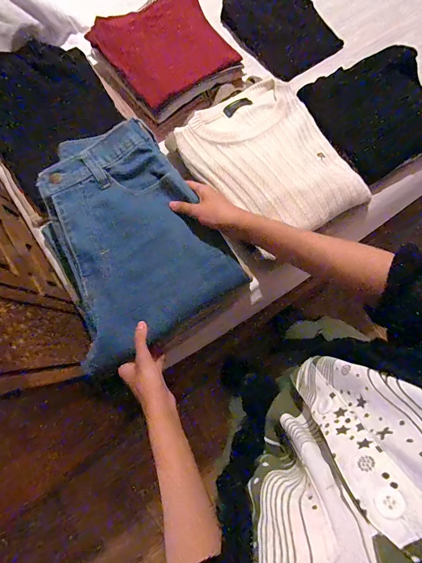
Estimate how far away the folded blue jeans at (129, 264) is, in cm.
46.9
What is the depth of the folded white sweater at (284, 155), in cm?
56.1
